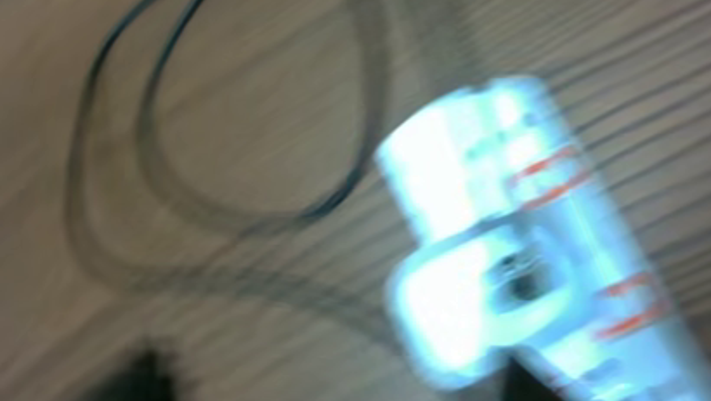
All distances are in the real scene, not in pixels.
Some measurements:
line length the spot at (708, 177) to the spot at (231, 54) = 24 cm
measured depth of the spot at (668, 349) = 21 cm
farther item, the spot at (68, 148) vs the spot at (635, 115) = the spot at (68, 148)
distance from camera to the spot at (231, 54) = 31 cm
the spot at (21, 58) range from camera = 38 cm
